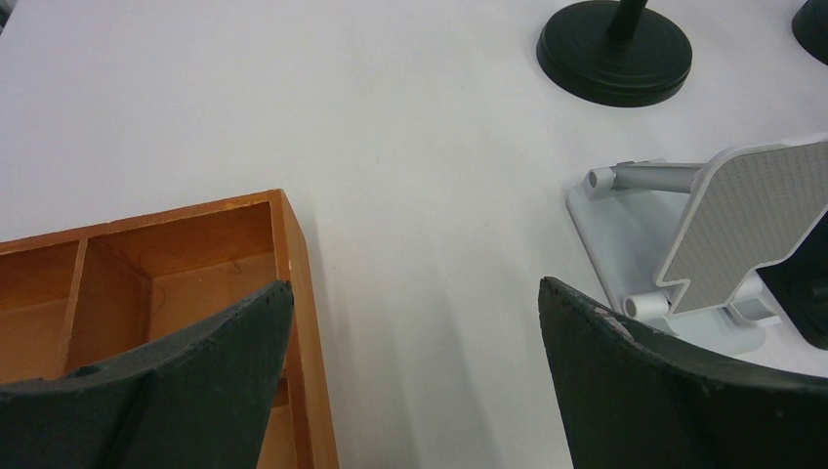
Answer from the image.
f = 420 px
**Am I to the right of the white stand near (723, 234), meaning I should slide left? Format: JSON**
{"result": false}

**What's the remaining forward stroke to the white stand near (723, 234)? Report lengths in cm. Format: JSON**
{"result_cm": 2.3}

